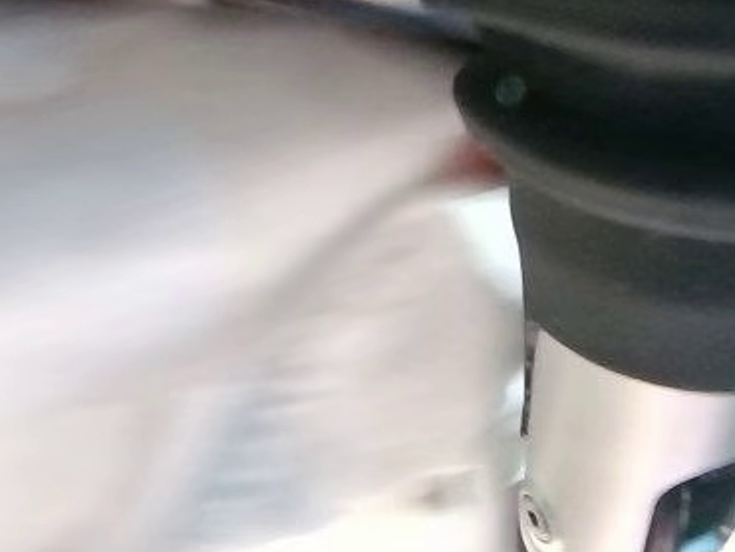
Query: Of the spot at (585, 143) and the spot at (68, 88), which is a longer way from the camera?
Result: The spot at (68, 88)
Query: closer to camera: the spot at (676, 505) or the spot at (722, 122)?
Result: The spot at (722, 122)
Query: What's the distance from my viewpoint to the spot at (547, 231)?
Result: Approximately 9.7 cm
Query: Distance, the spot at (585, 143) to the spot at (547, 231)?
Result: Approximately 2.4 cm
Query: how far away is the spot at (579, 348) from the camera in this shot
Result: Approximately 11.6 cm
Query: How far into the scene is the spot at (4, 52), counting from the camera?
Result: Approximately 9.3 cm
